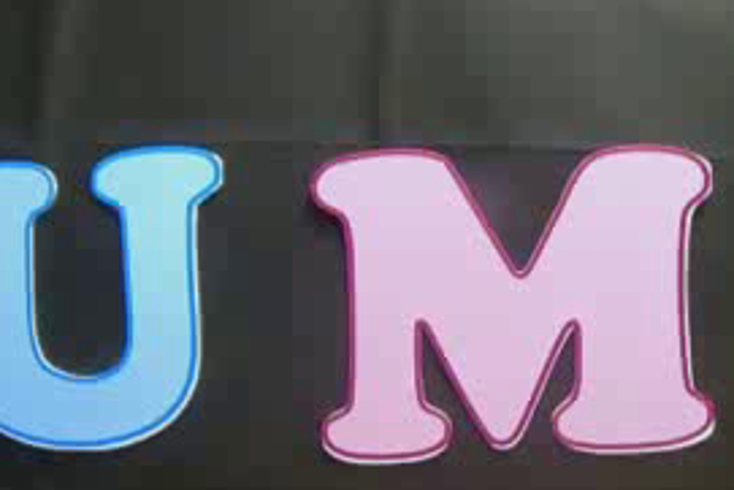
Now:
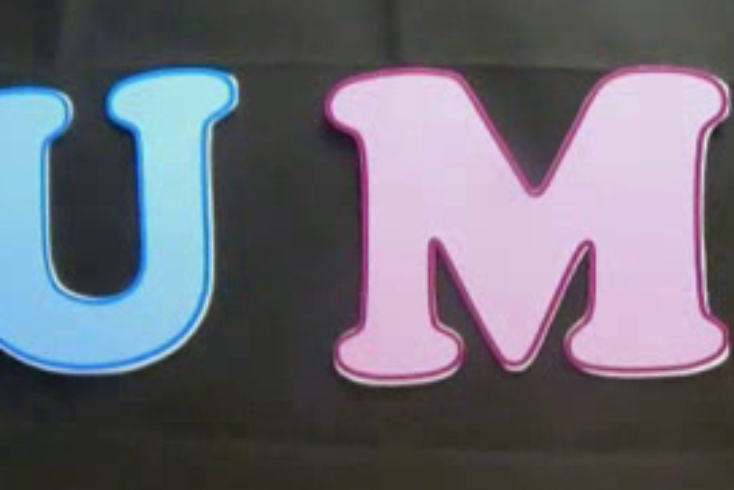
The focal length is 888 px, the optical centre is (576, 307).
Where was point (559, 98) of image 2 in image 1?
[543, 179]
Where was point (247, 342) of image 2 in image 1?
[235, 420]
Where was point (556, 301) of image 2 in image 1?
[543, 380]
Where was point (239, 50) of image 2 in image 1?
[224, 127]
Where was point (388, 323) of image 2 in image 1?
[376, 403]
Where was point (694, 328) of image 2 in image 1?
[679, 405]
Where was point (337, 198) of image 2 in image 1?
[323, 279]
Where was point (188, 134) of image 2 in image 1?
[173, 212]
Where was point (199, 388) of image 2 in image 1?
[187, 465]
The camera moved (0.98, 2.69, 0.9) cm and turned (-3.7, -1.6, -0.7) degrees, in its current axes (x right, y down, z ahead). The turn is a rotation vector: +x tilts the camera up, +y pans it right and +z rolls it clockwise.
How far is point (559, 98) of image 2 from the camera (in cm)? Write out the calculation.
In image 1: (543, 179)
Lens distortion: too large to triangulate
Estimated depth ≈ 77.0 cm
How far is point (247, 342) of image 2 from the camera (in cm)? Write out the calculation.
In image 1: (235, 420)
Lens distortion: too large to triangulate
Estimated depth ≈ 77.6 cm
